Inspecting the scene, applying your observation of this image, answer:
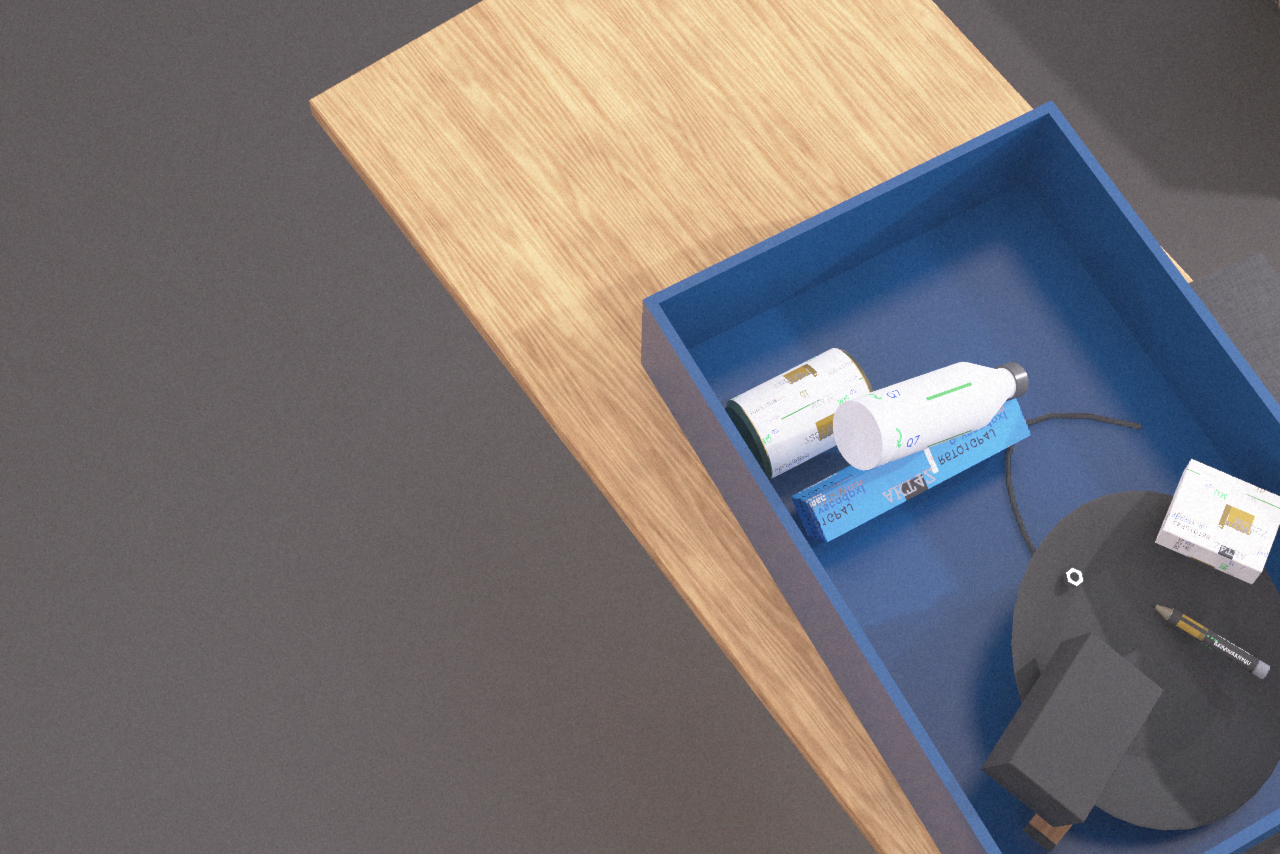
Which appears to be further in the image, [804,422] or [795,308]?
[795,308]

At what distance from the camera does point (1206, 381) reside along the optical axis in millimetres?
1685

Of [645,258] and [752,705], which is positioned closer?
[645,258]

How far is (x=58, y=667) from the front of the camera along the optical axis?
98.00 inches

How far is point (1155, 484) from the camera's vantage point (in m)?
1.711

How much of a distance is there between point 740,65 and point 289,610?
1.006 metres

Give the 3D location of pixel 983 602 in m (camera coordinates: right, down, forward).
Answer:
(0.283, 0.145, 1.666)

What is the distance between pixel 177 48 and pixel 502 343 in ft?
4.280

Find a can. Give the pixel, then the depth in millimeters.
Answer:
(797, 410), 1654 millimeters

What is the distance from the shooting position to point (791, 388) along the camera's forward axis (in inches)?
65.46

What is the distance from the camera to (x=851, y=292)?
1.781 m

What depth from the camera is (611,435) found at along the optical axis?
172.9 centimetres

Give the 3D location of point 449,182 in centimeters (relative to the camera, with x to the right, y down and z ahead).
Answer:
(-17.2, -22.1, 182.8)

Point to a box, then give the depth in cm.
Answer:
(1221,521), 159.4 cm

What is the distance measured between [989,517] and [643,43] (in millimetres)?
558

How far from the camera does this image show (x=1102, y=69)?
286.5cm

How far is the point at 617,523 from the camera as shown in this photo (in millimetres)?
2576

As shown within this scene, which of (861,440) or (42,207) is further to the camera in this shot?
(42,207)

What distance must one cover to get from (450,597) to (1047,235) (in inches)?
40.08
